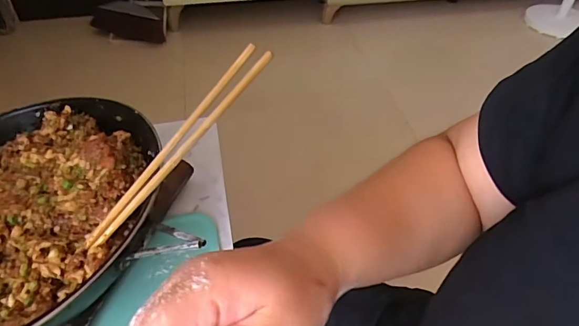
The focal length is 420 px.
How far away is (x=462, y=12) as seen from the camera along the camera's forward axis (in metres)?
2.152

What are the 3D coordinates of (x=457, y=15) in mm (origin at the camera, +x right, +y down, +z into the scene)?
(872, -765, 2155)

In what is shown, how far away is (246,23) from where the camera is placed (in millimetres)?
2157

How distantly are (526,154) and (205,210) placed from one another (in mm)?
369

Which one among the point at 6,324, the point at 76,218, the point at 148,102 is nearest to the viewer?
the point at 6,324

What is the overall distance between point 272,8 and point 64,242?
1889 mm

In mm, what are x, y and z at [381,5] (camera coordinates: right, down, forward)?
(462, -788, 2079)

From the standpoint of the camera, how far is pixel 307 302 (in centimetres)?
19.2

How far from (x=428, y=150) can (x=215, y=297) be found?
8.83 inches

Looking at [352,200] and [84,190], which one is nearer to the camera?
[352,200]

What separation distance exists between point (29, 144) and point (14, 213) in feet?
0.371

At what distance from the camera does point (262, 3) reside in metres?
2.038

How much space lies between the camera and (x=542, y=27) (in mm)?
2093

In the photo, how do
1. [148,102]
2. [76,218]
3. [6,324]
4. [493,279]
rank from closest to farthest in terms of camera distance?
[493,279], [6,324], [76,218], [148,102]

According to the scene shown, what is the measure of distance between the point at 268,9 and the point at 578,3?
1.561 metres

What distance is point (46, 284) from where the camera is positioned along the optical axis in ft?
1.121

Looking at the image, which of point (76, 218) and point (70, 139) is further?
point (70, 139)

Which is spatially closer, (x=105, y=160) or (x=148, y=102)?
(x=105, y=160)

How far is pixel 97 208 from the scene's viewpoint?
0.382m

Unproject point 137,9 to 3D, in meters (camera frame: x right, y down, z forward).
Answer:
(-0.720, -0.725, 1.965)

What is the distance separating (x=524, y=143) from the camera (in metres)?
0.243

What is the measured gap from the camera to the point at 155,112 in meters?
2.033

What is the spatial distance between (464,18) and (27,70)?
7.051ft
